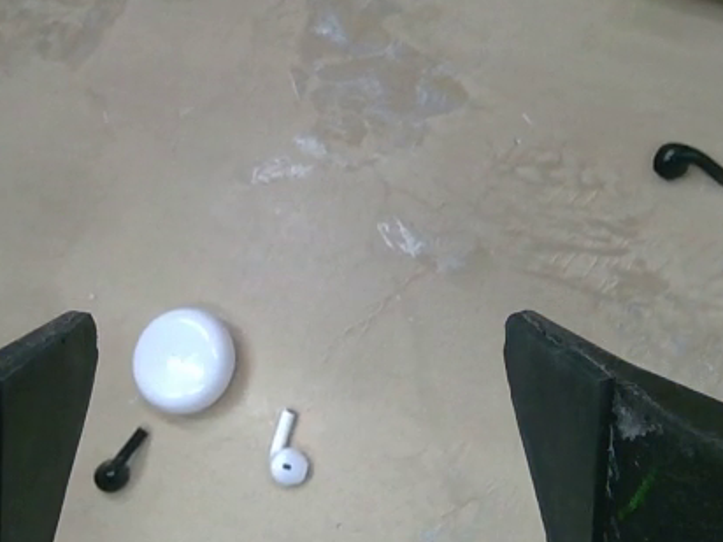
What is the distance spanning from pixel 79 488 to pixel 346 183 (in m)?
0.197

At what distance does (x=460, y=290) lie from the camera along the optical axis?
317mm

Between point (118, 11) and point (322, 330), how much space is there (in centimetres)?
24.9

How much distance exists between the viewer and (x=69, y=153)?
0.386 meters

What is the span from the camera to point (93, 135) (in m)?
0.386

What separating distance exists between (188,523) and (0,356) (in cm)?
22.1

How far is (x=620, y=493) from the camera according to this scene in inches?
3.92

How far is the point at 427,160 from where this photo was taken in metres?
0.341

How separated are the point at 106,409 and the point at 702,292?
27.6 cm

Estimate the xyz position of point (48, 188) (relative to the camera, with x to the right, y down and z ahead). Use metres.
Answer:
(-0.180, -0.047, 0.381)

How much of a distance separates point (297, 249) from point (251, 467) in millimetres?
105

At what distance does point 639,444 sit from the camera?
0.308 feet

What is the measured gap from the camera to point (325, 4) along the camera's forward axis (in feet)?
1.259

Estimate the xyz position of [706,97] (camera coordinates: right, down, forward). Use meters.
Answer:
(0.157, -0.080, 0.324)

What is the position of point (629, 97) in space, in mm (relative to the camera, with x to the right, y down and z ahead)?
(125, -82, 331)

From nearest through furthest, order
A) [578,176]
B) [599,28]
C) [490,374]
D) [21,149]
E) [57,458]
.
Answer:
[57,458] → [490,374] → [578,176] → [599,28] → [21,149]

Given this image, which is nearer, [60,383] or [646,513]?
[646,513]

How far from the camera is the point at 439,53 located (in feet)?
1.177

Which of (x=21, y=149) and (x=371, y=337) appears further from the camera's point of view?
(x=21, y=149)

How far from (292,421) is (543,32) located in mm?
228

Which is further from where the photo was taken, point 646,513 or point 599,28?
point 599,28

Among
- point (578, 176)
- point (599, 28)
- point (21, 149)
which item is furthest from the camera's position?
point (21, 149)

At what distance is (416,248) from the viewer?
0.328 meters
